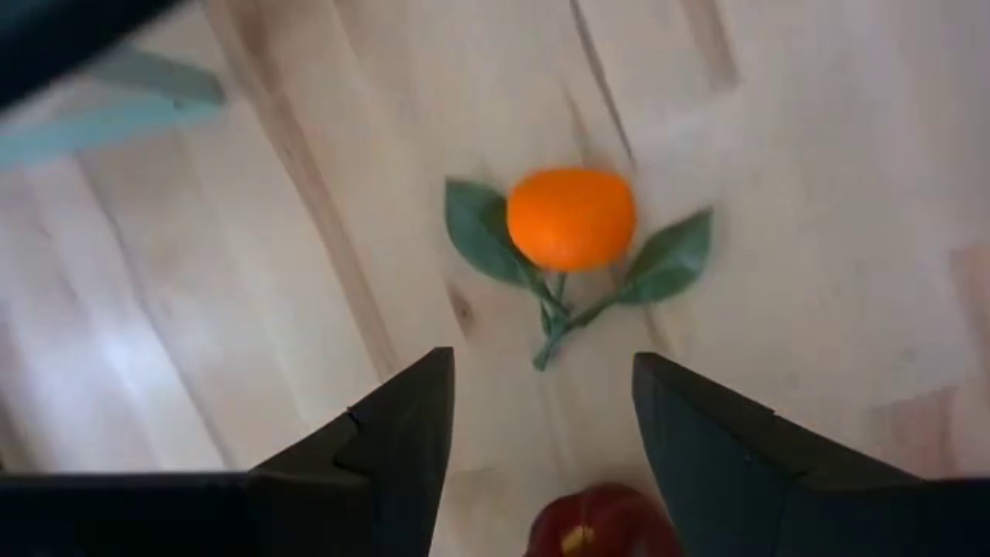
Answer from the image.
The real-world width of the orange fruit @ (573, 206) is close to 4.1 centimetres.
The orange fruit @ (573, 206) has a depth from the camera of 15.7 centimetres.
